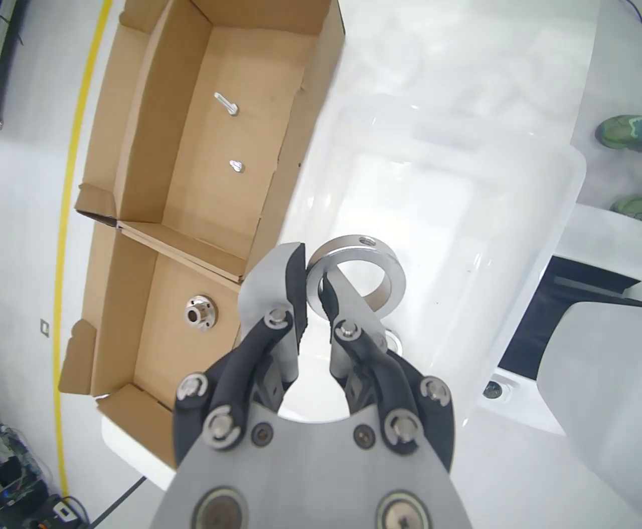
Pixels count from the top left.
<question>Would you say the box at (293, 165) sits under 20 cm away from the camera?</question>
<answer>No.</answer>
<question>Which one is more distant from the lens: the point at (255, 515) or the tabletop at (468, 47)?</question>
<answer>tabletop at (468, 47)</answer>
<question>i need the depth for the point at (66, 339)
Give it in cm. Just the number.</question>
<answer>164.5</answer>
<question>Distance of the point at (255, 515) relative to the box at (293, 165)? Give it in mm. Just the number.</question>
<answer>298</answer>
